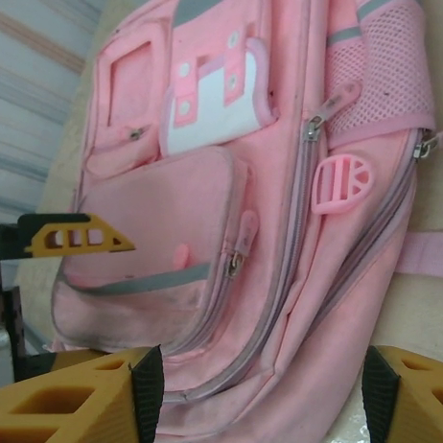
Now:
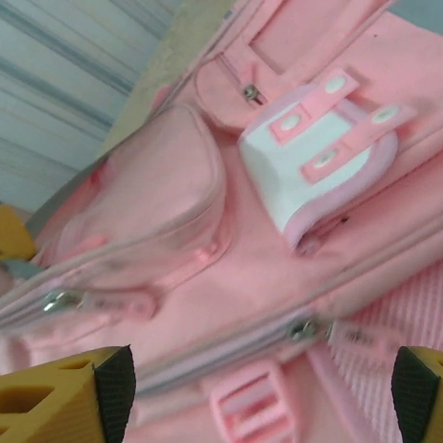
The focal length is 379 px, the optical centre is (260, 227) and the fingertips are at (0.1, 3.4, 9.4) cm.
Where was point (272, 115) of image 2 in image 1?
[168, 120]
